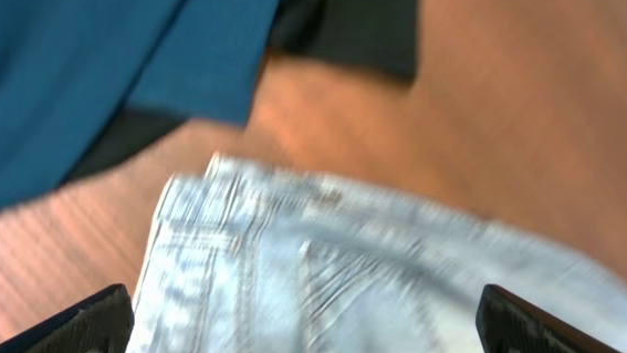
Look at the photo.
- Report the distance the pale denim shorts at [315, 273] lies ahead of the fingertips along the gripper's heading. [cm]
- About 13.9 cm.
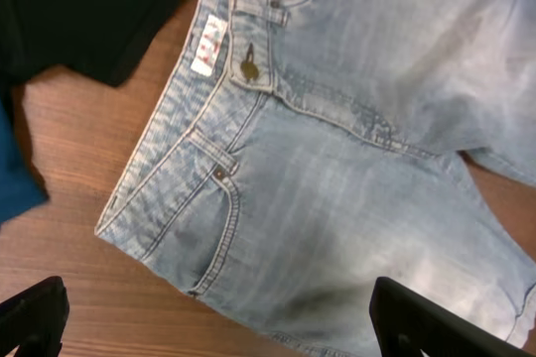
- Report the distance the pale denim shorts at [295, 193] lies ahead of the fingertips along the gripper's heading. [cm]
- About 20.1 cm.
